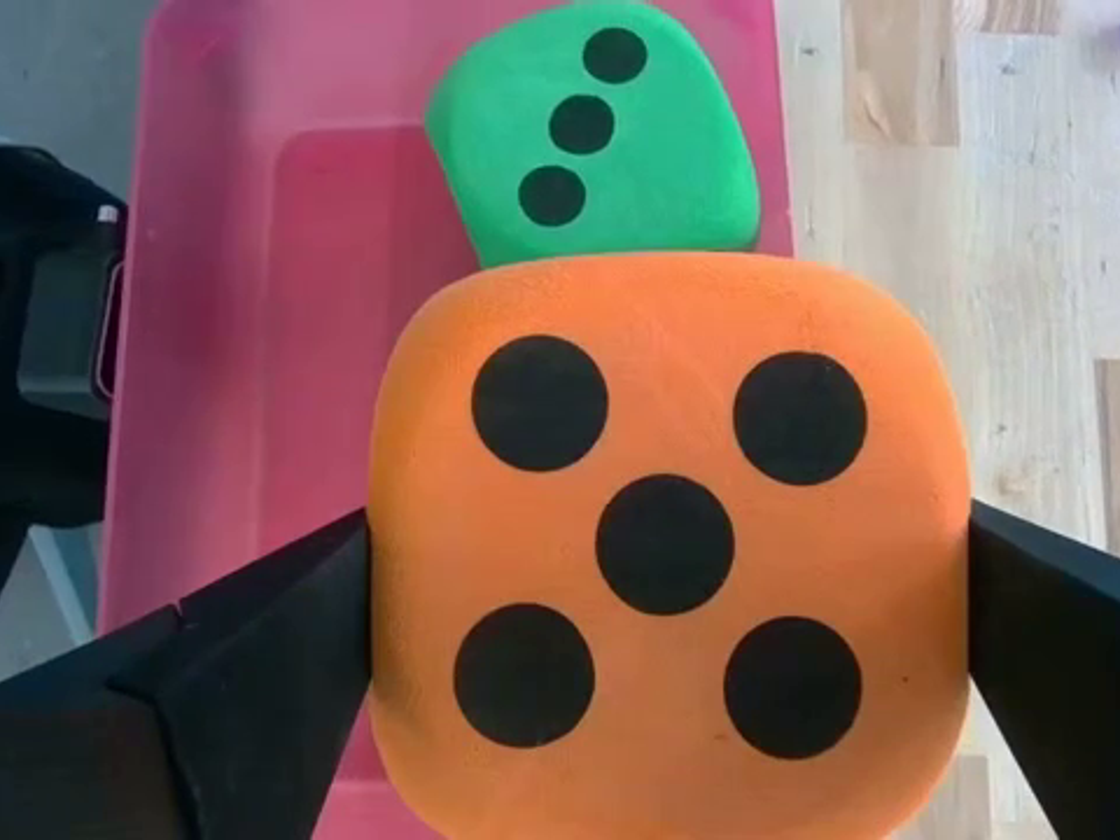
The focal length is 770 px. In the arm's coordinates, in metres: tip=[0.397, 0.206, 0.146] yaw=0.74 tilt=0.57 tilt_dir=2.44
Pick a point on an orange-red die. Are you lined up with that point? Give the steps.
Orange-red die: pixel (670, 502)
Going straight down, the gripper lands at: (681, 546)
Offset right in the image ≈ -0.001 m
Offset up in the image ≈ 0.005 m
Image right, in the arm's axes = (cos(yaw), sin(yaw)) = (cos(0.74), sin(0.74)) = (0.738, 0.674)
Image up, in the arm's axes = (-sin(yaw), cos(yaw)) = (-0.674, 0.738)
Move = offset right · image right + offset up · image up = -0.001 · (0.738, 0.674) + 0.005 · (-0.674, 0.738) = (-0.004, 0.003) m
Target = tip + move = (0.397, 0.206) + (-0.004, 0.003) = (0.393, 0.209) m
Length of the move = √((-0.004)² + 0.003²) = 0.005 m
Lined up (within 0.02 m)? 0.005 < 0.02, so yes
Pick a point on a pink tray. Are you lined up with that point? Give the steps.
Pink tray: pixel (297, 236)
Going straight down, the gripper lands at: (681, 546)
Offset right in the image ≈ -0.136 m
Offset up in the image ≈ 0.116 m
Image right, in the arm's axes = (cos(yaw), sin(yaw)) = (cos(0.74), sin(0.74)) = (0.738, 0.674)
Image up, in the arm's axes = (-sin(yaw), cos(yaw)) = (-0.674, 0.738)
Move = offset right · image right + offset up · image up = -0.136 · (0.738, 0.674) + 0.116 · (-0.674, 0.738) = (-0.179, -0.006) m
Target = tip + move = (0.397, 0.206) + (-0.179, -0.006) = (0.218, 0.200) m
Length of the move = √((-0.179)² + (-0.006)²) = 0.179 m
Lined up (within 0.02 m)? 0.179 ≥ 0.02, so no
